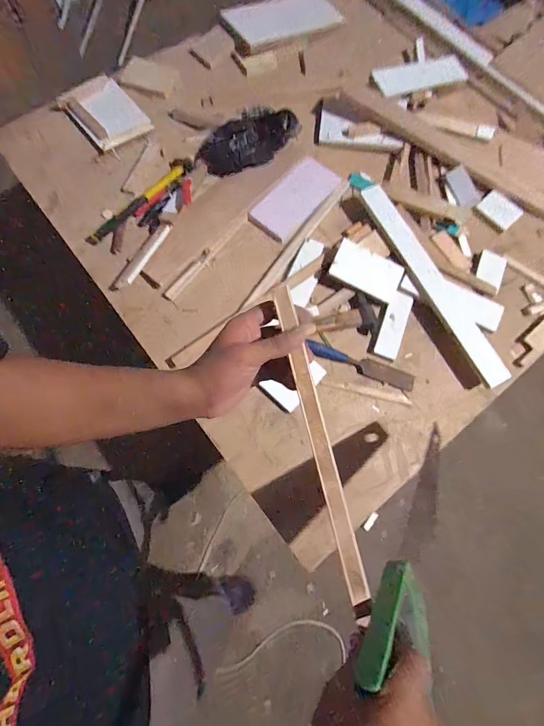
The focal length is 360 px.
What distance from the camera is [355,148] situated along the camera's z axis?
2.742 feet

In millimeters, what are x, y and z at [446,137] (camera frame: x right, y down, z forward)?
(399, -514, 815)

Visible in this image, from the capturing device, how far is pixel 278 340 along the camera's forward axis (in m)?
0.35

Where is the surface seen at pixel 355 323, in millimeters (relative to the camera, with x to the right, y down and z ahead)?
(172, -81, 732)

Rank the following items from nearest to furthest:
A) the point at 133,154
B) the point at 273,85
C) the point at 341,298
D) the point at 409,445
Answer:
the point at 409,445, the point at 341,298, the point at 133,154, the point at 273,85

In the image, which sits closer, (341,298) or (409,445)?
(409,445)

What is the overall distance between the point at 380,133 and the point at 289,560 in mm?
924

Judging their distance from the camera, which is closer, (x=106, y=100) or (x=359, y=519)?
(x=359, y=519)

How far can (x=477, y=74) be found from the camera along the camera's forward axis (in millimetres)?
906

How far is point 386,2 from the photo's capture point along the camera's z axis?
974mm

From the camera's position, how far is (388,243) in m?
0.76

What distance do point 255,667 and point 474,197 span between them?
980 millimetres

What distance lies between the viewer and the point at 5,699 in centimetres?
25.0

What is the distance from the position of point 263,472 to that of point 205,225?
525 mm

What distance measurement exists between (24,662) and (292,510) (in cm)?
44.6

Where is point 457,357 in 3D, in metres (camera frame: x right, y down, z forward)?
(0.375, -0.012, 0.722)

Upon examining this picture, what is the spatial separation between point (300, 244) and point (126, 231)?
1.228 feet

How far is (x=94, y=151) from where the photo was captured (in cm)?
79.9

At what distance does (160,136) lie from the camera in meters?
0.82

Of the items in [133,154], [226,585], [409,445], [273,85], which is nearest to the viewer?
[226,585]

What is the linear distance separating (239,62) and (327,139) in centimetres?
31.4

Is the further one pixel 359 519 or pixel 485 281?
pixel 485 281

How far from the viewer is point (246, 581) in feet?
1.93
